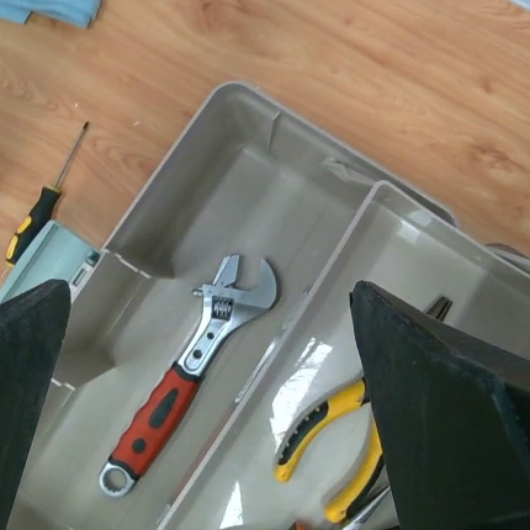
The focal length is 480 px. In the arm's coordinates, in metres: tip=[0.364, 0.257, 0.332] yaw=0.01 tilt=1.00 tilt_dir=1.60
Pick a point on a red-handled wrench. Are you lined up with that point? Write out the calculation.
Red-handled wrench: at (231, 307)
Where the gripper would land if lowered vertically: (232, 294)
Gap right in the image ≈ -0.001 m
Gap up in the image ≈ -0.012 m
Image right, in the arm's axes = (cos(yaw), sin(yaw)) = (cos(0.01), sin(0.01)) = (1.000, 0.010)
Image up, in the arm's axes = (-sin(yaw), cos(yaw)) = (-0.010, 1.000)
Move = gap right × image right + gap up × image up = -0.001 × (1.000, 0.010) + (-0.012) × (-0.010, 1.000) = (-0.001, -0.012) m
Target = tip + move = (0.364, 0.257) + (-0.001, -0.012) = (0.363, 0.245) m
Length of the move = √((-0.001)² + (-0.012)²) = 0.012 m
Lined up (within 0.02 m)? 0.012 < 0.02, so yes
